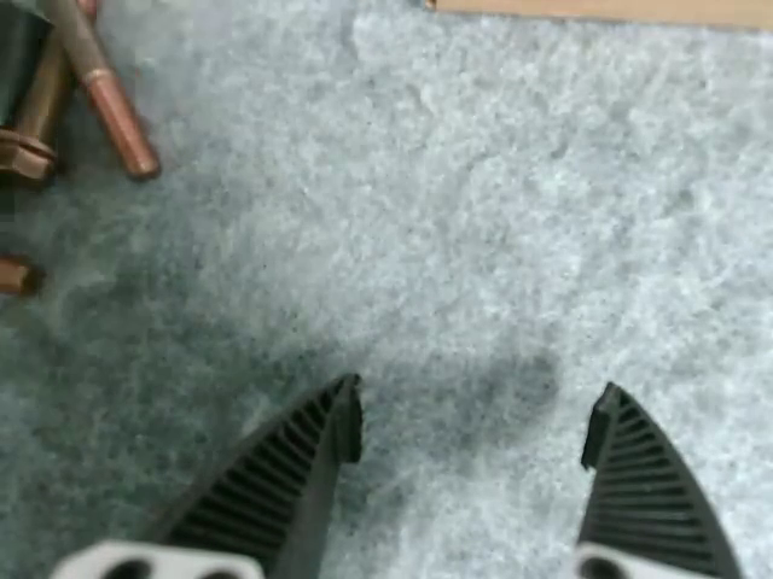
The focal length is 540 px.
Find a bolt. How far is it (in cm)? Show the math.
Pixel: (28, 156)
Endpoints: (20, 183), (55, 29)
Size in pixels = √((55 − 20)² + (183 − 29)²) = 158 px
Actual size ≈ 4.4 cm
Depth = focal length × actual size / size in pixels = 540 × 4.4 / 158 = 15.0 cm
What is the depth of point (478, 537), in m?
0.132
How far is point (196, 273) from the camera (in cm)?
14.7
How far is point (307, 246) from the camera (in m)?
0.145
